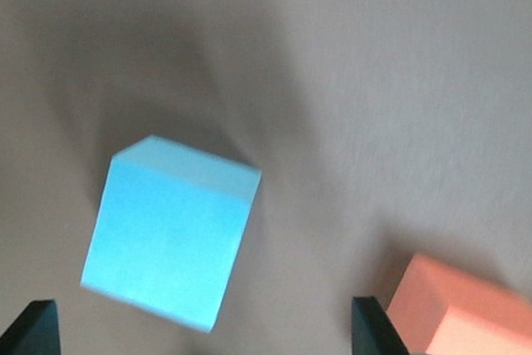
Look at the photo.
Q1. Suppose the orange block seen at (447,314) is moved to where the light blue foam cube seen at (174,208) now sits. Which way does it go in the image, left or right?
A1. left

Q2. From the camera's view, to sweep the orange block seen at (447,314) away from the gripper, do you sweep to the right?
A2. yes

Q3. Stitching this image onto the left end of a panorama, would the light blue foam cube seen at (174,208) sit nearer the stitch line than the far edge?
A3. no

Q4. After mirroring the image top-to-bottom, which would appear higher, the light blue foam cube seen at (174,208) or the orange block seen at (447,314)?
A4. the orange block

